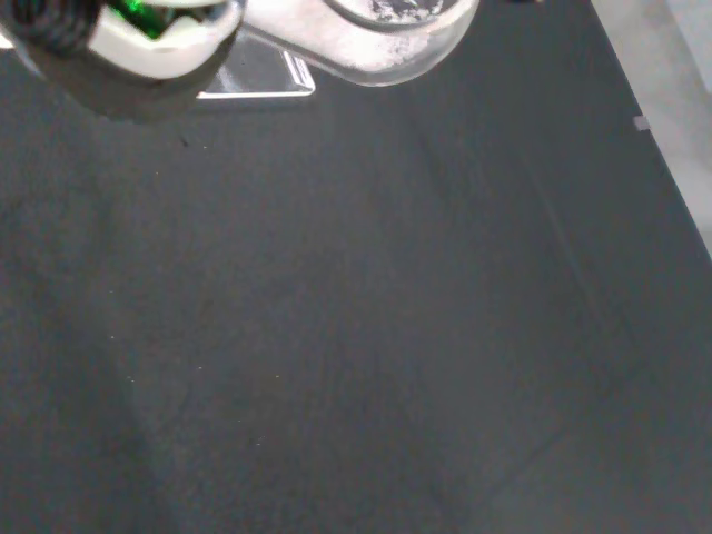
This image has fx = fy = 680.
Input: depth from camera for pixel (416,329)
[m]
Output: Roughly 0.420 metres
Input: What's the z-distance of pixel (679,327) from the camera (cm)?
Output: Roughly 68.1 centimetres
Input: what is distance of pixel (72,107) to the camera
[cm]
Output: Roughly 31.4 centimetres
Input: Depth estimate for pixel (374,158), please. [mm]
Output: Roughly 449 millimetres
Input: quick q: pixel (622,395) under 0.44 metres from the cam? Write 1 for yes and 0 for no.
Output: 0
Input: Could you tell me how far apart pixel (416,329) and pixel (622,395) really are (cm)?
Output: Roughly 23.8 centimetres
